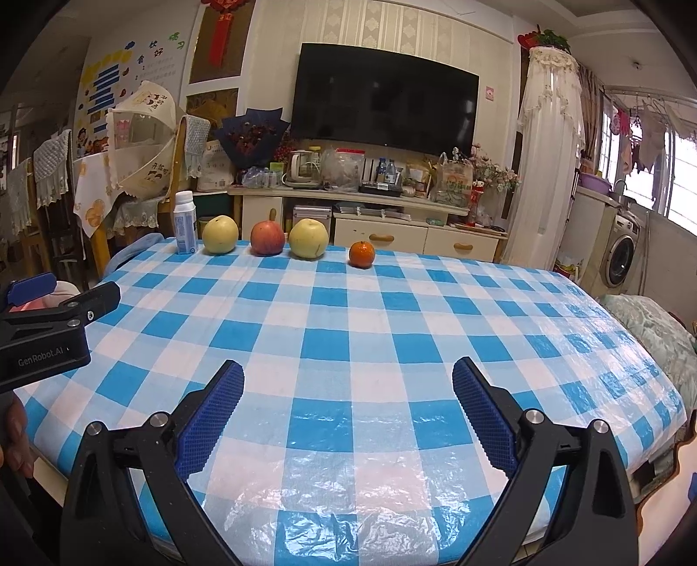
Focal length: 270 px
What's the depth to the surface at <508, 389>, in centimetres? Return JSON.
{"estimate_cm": 26.4}
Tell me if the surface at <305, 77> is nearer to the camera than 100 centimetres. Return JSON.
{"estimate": false}
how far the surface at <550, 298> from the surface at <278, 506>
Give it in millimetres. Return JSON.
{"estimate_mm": 650}
